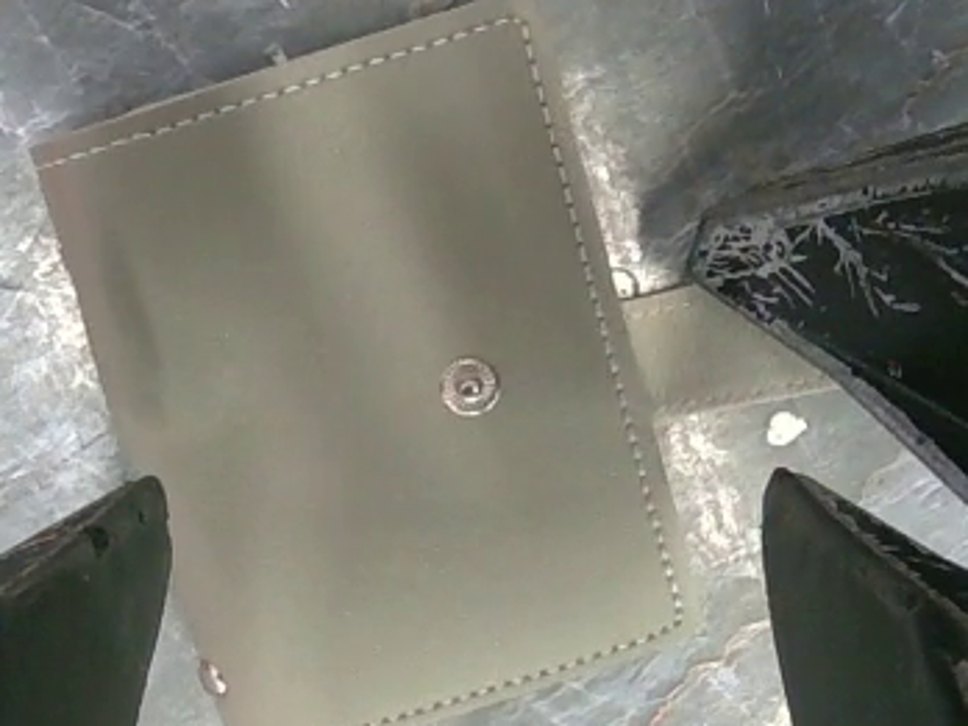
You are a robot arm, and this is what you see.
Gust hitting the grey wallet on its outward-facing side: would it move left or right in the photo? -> right
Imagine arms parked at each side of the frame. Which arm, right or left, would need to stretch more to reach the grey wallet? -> right
